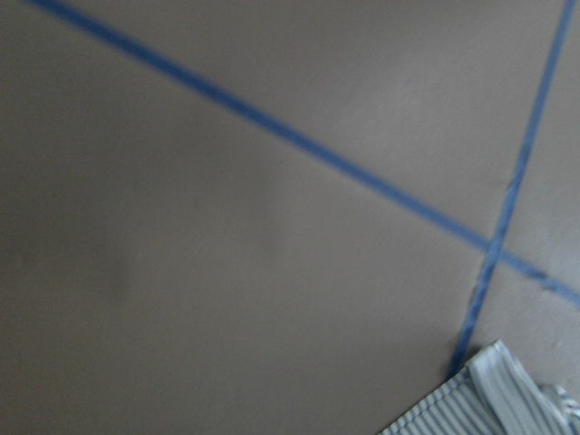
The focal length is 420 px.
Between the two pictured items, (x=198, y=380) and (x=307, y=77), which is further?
(x=307, y=77)

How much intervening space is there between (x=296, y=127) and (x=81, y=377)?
0.556ft

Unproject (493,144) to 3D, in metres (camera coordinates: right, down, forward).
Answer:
(0.137, -0.051, 0.285)

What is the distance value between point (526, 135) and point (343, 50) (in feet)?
0.486

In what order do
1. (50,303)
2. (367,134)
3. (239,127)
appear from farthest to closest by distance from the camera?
(367,134), (239,127), (50,303)

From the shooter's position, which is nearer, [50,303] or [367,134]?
[50,303]

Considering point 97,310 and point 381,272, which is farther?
point 381,272

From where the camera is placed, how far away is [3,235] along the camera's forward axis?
195mm

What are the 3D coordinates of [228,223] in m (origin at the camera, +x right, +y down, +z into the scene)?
(-0.033, 0.002, 0.225)

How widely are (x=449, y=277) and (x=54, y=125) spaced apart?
240 millimetres

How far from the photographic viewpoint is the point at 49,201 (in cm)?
20.1

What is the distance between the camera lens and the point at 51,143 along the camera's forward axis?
202mm

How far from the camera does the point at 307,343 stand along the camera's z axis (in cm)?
23.7

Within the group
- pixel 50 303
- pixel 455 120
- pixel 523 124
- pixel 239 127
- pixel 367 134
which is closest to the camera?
pixel 50 303

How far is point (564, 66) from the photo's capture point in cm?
30.9

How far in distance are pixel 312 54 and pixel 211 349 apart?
173mm

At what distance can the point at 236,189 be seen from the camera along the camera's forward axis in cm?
22.6

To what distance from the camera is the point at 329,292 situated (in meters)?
0.242

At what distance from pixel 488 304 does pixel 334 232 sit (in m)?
0.124

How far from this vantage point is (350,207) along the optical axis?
0.810ft

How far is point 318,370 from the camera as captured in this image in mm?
239

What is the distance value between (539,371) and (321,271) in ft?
0.596

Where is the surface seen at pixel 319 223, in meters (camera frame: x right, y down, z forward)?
(0.017, 0.002, 0.241)
